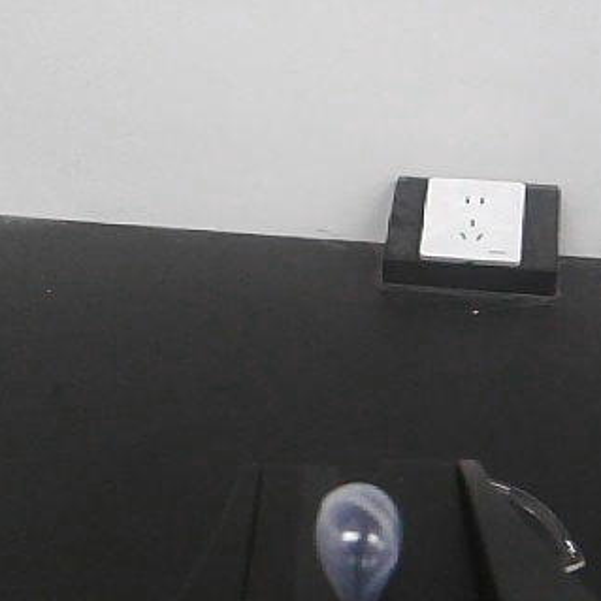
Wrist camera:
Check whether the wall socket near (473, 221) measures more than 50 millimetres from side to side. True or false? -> True
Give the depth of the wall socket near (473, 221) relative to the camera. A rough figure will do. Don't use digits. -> Eight hundred two millimetres
